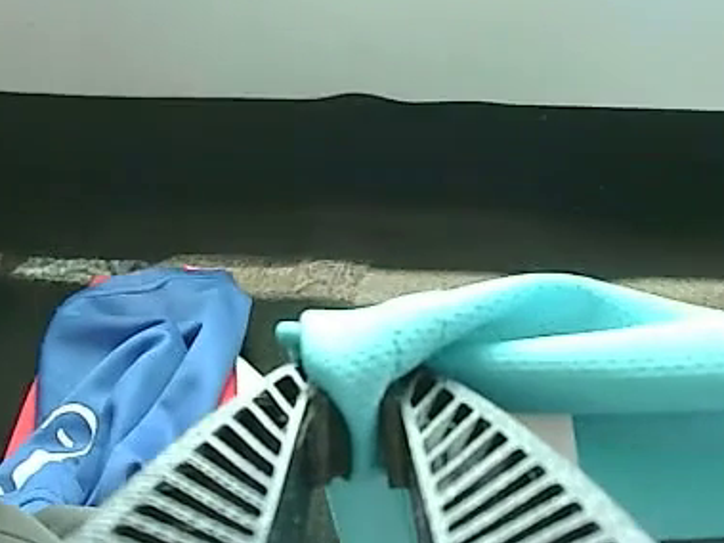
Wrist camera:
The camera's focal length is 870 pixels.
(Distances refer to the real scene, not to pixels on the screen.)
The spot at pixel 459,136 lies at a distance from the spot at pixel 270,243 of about 150 millimetres.
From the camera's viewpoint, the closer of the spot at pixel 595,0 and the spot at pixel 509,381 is the spot at pixel 509,381.
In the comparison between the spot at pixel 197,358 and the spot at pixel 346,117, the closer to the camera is the spot at pixel 197,358.
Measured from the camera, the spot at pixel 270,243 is 567 millimetres away.
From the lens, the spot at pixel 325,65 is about 600 millimetres away.
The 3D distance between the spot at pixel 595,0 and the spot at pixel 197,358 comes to 326 millimetres.
